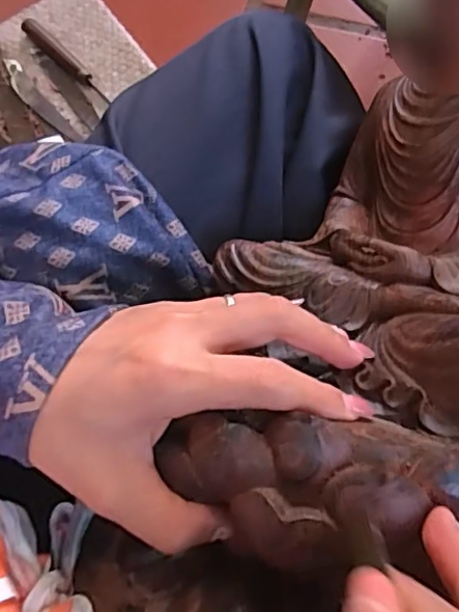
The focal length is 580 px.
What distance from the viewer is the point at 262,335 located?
0.252 meters

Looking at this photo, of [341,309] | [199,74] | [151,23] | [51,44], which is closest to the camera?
[341,309]

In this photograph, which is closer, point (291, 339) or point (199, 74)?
point (291, 339)

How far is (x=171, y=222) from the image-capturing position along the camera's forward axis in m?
0.364

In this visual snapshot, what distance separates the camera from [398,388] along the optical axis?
25.4cm

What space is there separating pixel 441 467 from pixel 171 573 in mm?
125

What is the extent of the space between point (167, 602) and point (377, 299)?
155mm

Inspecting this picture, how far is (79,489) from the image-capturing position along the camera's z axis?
248mm

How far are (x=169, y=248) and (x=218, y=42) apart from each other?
0.149 meters

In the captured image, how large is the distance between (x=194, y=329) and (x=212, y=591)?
4.16 inches

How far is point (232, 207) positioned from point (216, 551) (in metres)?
0.194

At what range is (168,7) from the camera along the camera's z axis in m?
0.739

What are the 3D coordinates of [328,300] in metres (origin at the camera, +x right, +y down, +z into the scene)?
(0.052, -0.005, 0.306)

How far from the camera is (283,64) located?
1.256ft

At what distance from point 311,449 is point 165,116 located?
0.789ft

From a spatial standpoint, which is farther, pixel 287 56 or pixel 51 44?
pixel 51 44

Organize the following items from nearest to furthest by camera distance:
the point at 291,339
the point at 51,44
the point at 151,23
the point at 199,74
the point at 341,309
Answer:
the point at 291,339
the point at 341,309
the point at 199,74
the point at 51,44
the point at 151,23

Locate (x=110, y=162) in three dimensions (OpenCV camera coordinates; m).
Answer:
(-0.073, -0.091, 0.361)

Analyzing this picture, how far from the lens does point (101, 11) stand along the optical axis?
679 millimetres

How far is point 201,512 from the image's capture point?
0.254 m

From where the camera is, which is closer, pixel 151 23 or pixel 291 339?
pixel 291 339

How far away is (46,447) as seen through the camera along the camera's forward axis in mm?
249

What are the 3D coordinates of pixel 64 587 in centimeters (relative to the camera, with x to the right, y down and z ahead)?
(-6.7, 11.4, 29.1)
